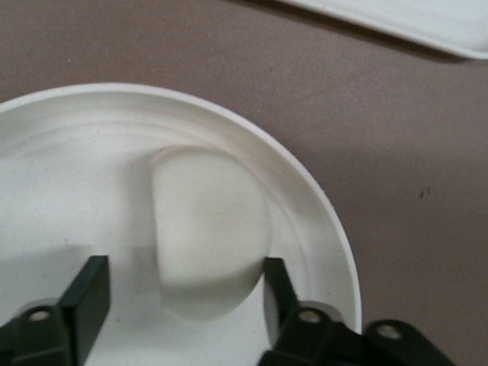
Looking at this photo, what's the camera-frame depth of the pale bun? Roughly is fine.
14 cm

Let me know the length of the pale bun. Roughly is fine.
6 cm

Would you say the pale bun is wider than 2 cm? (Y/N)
Y

